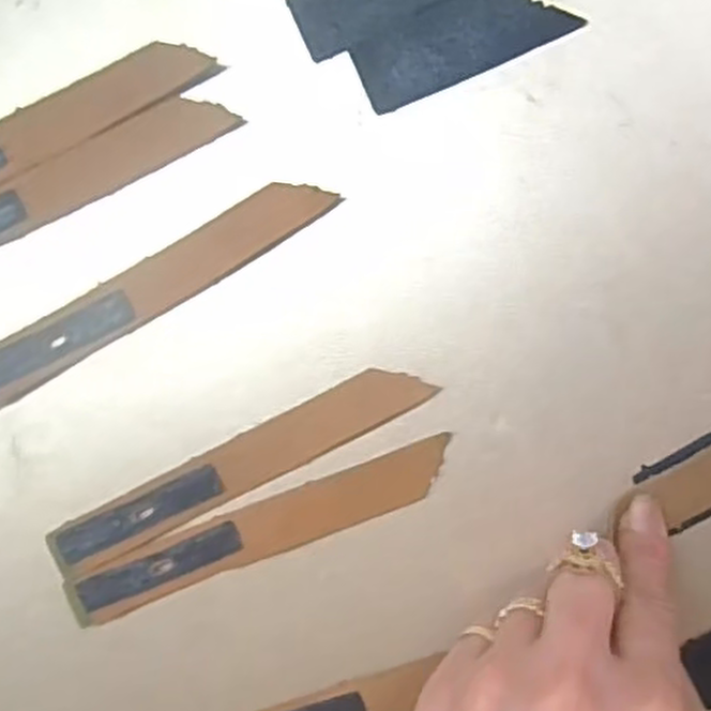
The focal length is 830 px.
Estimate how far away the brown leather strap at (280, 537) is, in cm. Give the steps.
Endpoints: (68, 602), (446, 456)
Real span ~ 12.5 cm
Span in pixels = sqrt((446 - 68)**2 + (602 - 456)**2) = 405 px
Distance from the camera = focal length * real span / span in pixels = 830 * 12.5 / 405 = 25.6 cm
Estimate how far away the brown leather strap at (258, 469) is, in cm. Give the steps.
Endpoints: (55, 559), (418, 377)
Real span ~ 12.5 cm
Span in pixels = sqrt((418 - 55)**2 + (559 - 377)**2) = 406 px
Distance from the camera = focal length * real span / span in pixels = 830 * 12.5 / 406 = 25.6 cm
